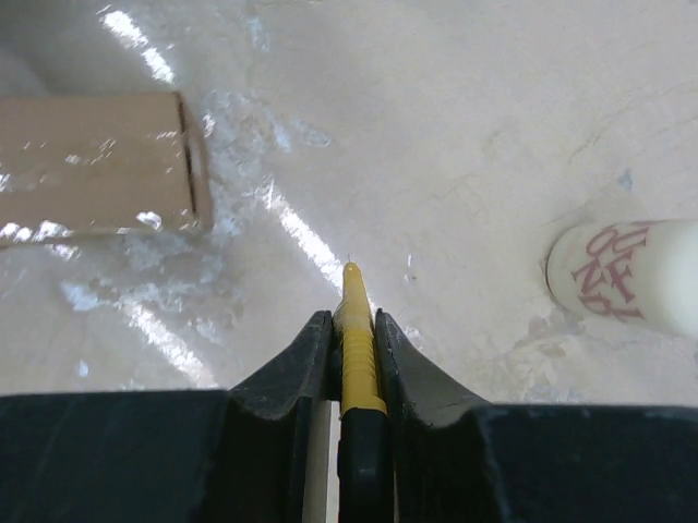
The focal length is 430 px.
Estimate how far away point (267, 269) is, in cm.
30.4
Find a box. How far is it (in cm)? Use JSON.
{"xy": [93, 166], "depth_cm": 18.2}
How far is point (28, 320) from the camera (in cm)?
26.9
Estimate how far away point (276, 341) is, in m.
0.309
